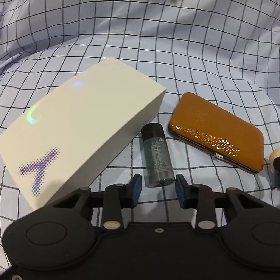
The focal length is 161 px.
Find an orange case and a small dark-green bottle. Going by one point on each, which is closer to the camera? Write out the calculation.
Orange case: pixel (216, 131), depth ≈ 20.9 cm
Small dark-green bottle: pixel (157, 158), depth ≈ 16.6 cm
Depths: 16.6 < 20.9
Answer: small dark-green bottle
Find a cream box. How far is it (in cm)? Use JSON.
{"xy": [79, 142], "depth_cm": 12.5}
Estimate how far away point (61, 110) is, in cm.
13.4
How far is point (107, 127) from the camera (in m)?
0.139
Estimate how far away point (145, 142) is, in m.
0.180
